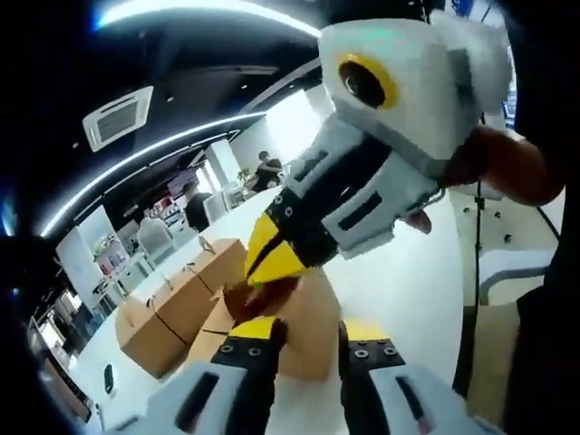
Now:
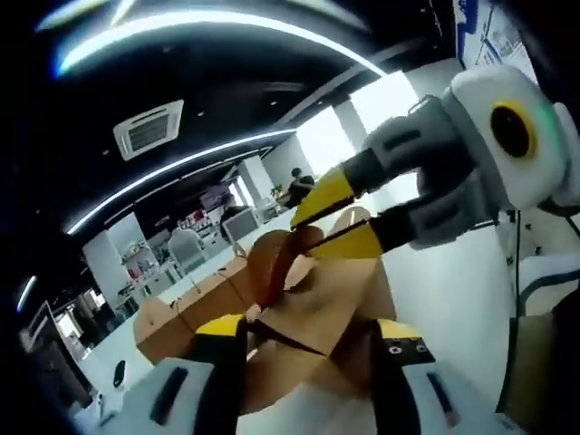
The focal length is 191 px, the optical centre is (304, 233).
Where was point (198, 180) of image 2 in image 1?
[166, 167]
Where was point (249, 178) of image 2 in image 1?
[217, 161]
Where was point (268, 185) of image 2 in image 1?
[235, 168]
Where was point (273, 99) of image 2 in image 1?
[243, 82]
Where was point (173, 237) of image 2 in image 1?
[142, 228]
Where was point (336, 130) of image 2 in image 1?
[306, 113]
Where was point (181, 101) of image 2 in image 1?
[150, 88]
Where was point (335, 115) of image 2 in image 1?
[307, 98]
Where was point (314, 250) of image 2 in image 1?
moved
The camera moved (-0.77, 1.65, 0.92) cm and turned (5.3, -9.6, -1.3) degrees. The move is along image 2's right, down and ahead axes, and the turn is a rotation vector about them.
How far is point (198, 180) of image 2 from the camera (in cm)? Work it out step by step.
In image 1: (166, 167)
Lens distortion: too large to triangulate
Depth ≈ 483.5 cm
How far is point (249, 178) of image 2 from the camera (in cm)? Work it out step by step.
In image 1: (217, 161)
Lens distortion: too large to triangulate
Depth ≈ 525.1 cm
